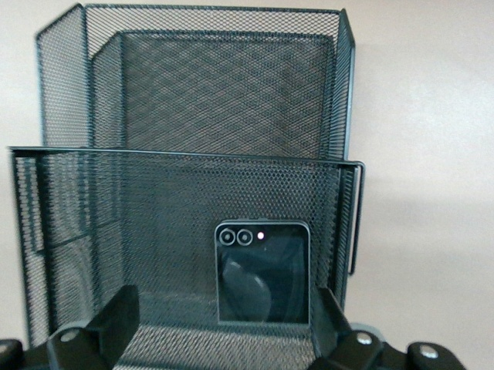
The along-axis distance from the fingertips to the phone at 263,254 works out to 0.061 metres.
Measured against the claw, the phone at 263,254 lies right.
